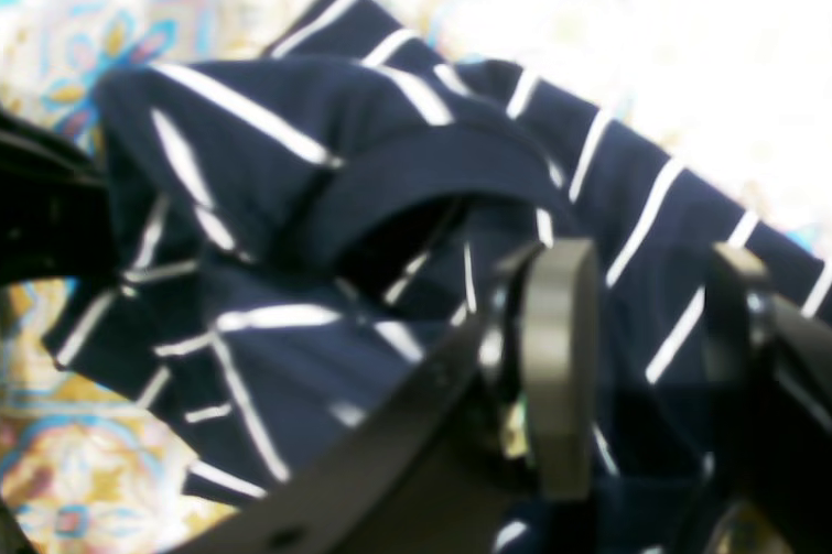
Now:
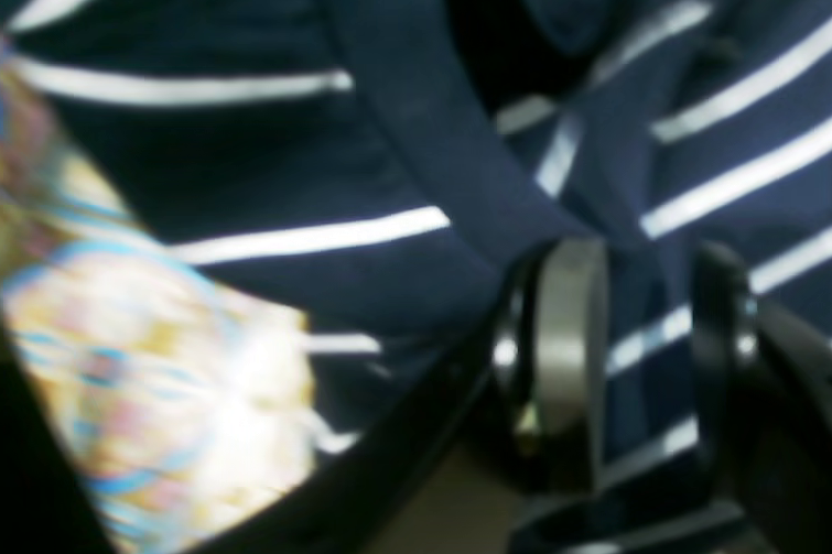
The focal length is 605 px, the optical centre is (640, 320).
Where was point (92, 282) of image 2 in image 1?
[48, 454]
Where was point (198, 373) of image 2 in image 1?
[138, 508]
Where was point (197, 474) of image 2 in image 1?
out of view
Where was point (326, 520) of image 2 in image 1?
on the gripper
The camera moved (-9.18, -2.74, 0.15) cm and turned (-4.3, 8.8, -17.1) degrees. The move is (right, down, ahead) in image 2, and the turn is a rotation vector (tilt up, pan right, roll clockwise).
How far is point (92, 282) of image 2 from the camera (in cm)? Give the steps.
In image 1: (48, 454)
Lens distortion: too large to triangulate
Depth by eye ≈ 19.9 cm
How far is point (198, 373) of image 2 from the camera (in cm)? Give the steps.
In image 1: (138, 508)
Lens distortion: small
Without the rotation = (138, 508) rotated by (4.3, -8.8, 17.1) degrees = (-69, 293)
Parallax in x = -69 - 198 = -267 px
Pixels from centre = -69 - 640 = -709 px
Depth = (focal length × move right - pixels from centre × move ahead) / parallax = (605 × (-9.18) - (-709) × 0.15) / (-267) = (-5553.9 - (-106.35)) / (-267) = -5447.55 / (-267) = 20.4 cm
